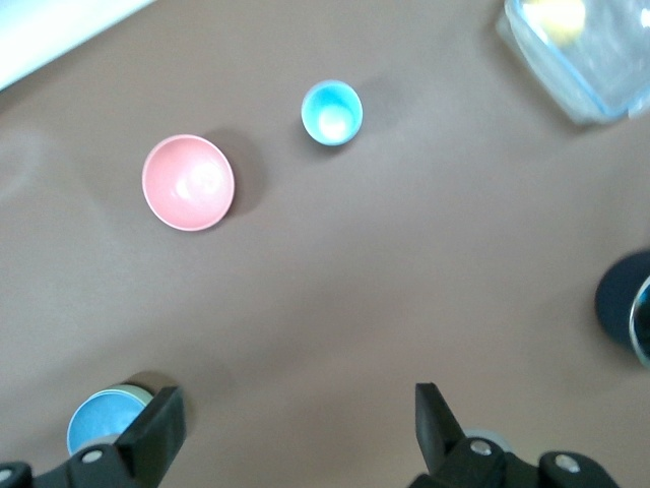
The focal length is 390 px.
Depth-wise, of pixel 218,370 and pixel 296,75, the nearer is pixel 296,75.
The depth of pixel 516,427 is 62.2 centimetres.
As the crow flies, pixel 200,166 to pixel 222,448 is 48.2 centimetres.
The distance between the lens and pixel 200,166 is 59.7 centimetres.
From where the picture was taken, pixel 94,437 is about 64.6 centimetres away.
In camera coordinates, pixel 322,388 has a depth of 64.3 centimetres.
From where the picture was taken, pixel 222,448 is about 67.9 centimetres away.
